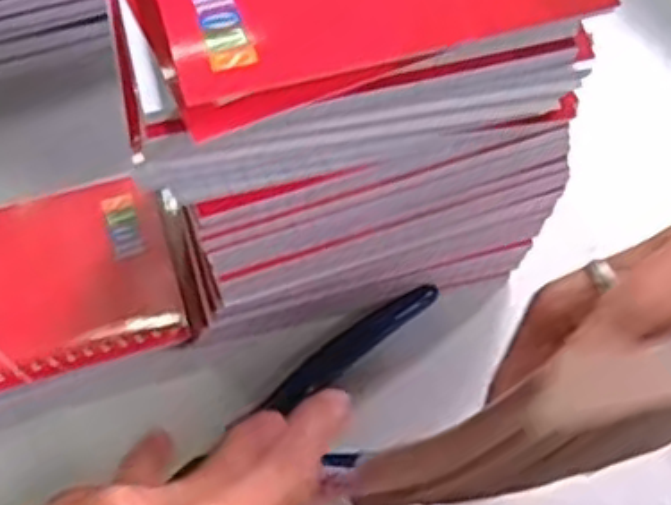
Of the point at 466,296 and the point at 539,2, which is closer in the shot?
the point at 539,2

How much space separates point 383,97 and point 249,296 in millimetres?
91

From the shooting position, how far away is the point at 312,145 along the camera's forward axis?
1.011ft

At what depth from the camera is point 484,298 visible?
406 millimetres

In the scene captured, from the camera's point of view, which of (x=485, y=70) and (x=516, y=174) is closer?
(x=485, y=70)

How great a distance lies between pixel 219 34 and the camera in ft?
0.93

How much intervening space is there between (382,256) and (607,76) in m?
0.17

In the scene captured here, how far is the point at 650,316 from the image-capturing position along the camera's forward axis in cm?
25.2

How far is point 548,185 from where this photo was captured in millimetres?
362

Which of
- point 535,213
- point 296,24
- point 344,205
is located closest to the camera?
point 296,24

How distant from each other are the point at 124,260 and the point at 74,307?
26 millimetres

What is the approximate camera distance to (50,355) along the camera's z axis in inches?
15.04

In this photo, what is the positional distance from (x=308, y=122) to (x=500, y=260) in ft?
0.40

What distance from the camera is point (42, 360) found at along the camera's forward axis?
0.38 m

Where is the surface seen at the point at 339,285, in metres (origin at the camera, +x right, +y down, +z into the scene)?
(0.001, 0.012, 0.371)

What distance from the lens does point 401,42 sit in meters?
0.29

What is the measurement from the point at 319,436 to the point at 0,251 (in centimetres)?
17.7

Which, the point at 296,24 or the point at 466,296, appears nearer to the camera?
the point at 296,24

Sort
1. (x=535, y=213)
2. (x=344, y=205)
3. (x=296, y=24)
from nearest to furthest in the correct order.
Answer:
(x=296, y=24) < (x=344, y=205) < (x=535, y=213)

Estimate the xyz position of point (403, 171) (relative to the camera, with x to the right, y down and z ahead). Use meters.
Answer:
(0.022, -0.027, 0.327)

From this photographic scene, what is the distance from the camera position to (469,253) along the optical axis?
38.2 cm

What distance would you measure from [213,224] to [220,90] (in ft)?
0.17

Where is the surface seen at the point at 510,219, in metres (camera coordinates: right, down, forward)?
(0.065, -0.012, 0.373)
